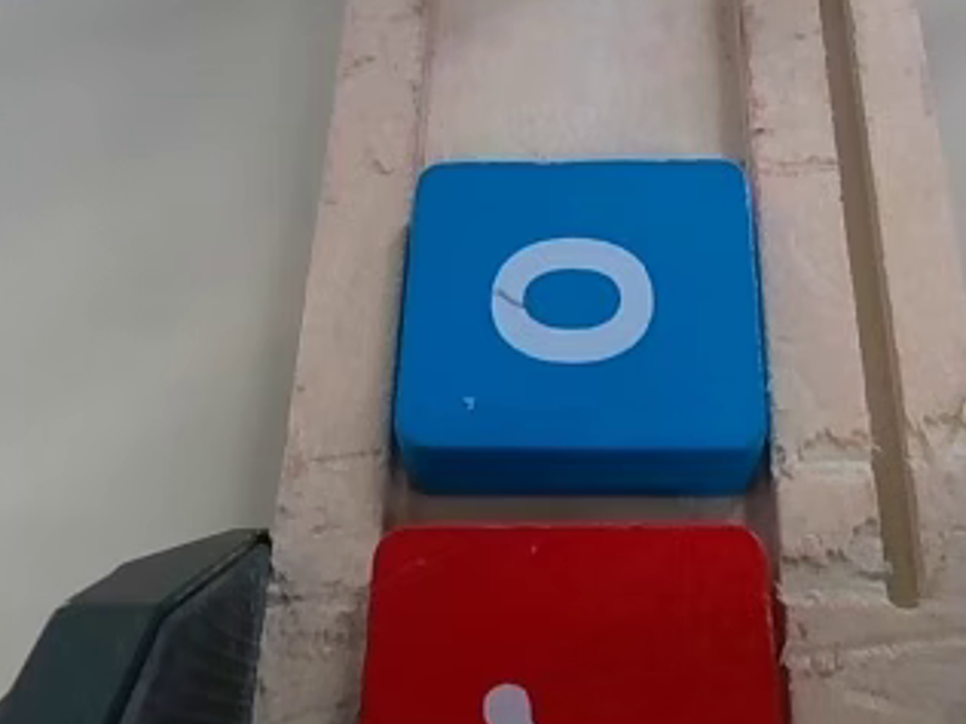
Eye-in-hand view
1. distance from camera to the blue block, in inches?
Roughly 4.2in
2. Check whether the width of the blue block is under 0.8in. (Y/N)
N
